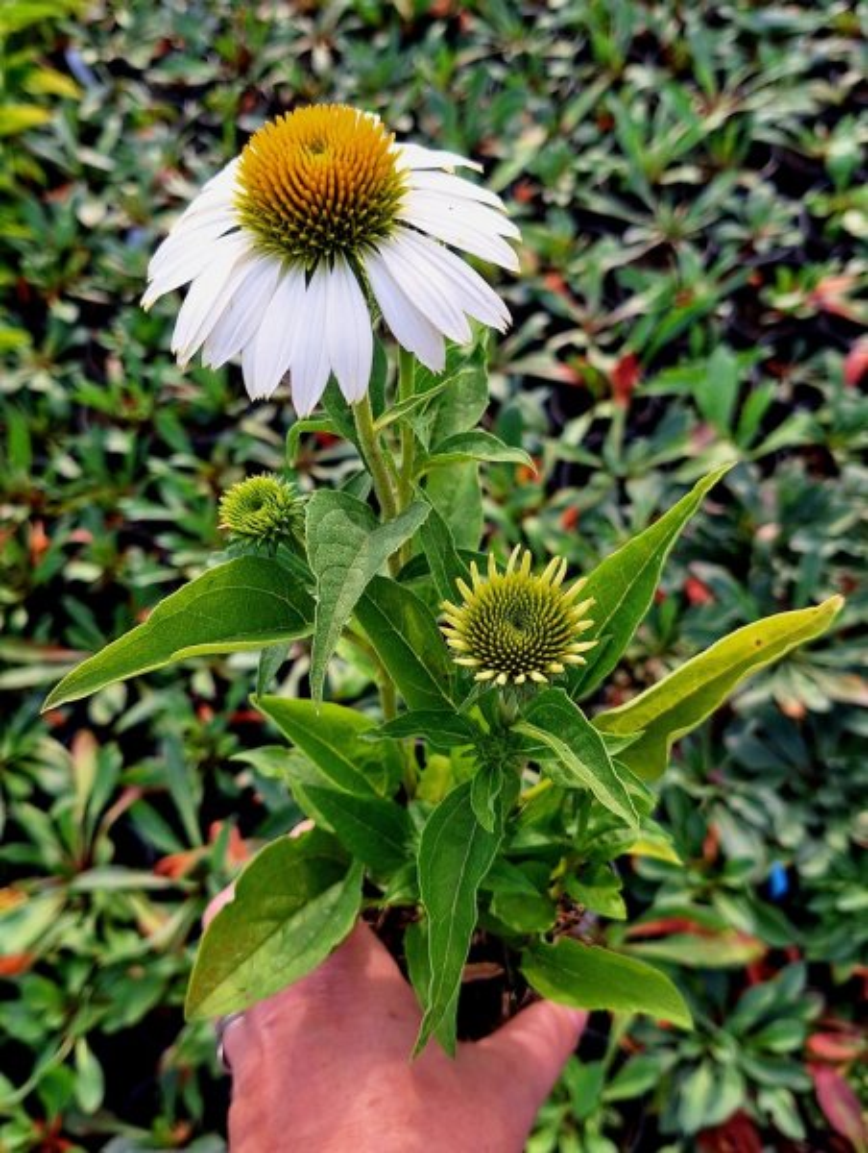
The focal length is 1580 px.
What's the depth to the green leaf at pixel x=200, y=625?
A: 0.363 metres
B: 0.208 metres

A

Give me the range from the camera to the bristly flower cone at pixel x=517, y=623.
A: 0.574 metres
B: 0.376 metres

B

For the log: distance between the hairy stem at pixel x=375, y=456 and the white coneflower at pixel x=331, y=254?
A: 0.050 metres
B: 0.129 metres
C: 0.080 metres

A

Find the real distance, not the image one, between the lance-shaped leaf at pixel x=450, y=900 and the bristly flower cone at pixel x=517, y=623.
A: 0.036 metres
B: 0.069 metres
C: 0.019 metres
D: 0.010 metres

B

Range to the white coneflower?
A: 0.174 metres
B: 0.378 metres

B

What is the Euclidean distance between the green leaf at pixel x=200, y=625 and the green stem at pixel x=406, y=442?
A: 0.068 metres
B: 0.032 metres

A

So is the hairy stem at pixel x=375, y=456 further from the camera than 0.2 metres, would you say?
A: No
B: Yes

B

Work out how far pixel x=285, y=888 is from pixel x=256, y=583.
A: 0.197 metres
B: 0.067 metres
C: 0.115 metres

C

